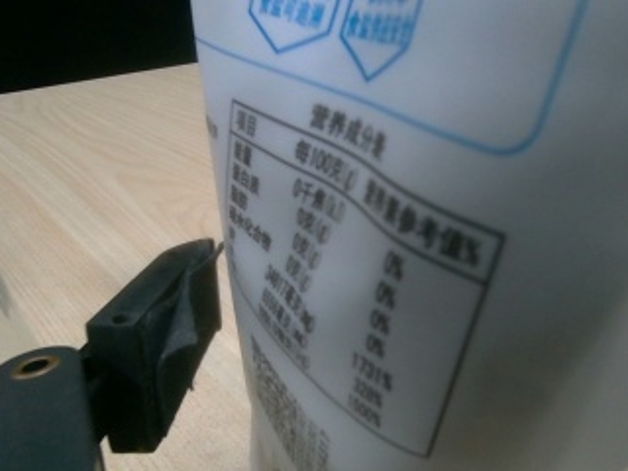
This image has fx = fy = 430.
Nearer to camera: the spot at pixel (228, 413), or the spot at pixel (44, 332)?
spot at pixel (228, 413)
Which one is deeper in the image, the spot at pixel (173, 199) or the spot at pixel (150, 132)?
spot at pixel (150, 132)
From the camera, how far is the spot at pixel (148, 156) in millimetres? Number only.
331
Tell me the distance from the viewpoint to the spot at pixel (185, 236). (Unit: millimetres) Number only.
238
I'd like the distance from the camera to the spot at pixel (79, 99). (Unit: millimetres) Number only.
453
